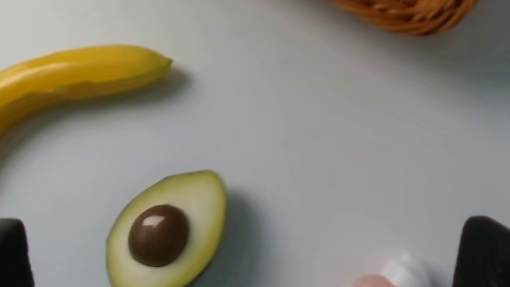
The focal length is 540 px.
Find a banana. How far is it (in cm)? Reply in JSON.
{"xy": [41, 90], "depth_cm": 35.7}
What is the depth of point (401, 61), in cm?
37.4
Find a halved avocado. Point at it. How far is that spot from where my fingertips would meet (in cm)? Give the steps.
Where the fingertips would meet: pixel (239, 238), depth ≈ 12.0 cm
Halved avocado: pixel (168, 235), depth ≈ 32.0 cm
Ahead = object depth − fingertip depth = 32.0 − 12.0 = 20.0 cm
Right of the fingertips ≈ -3.4 cm
Down from the fingertips ≈ 5.0 cm
Total distance = √(ahead² + right² + down²) = √(20.0² + (-3.4)² + 5.0²) = 20.9 cm
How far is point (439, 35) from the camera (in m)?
0.375
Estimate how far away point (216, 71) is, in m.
0.389
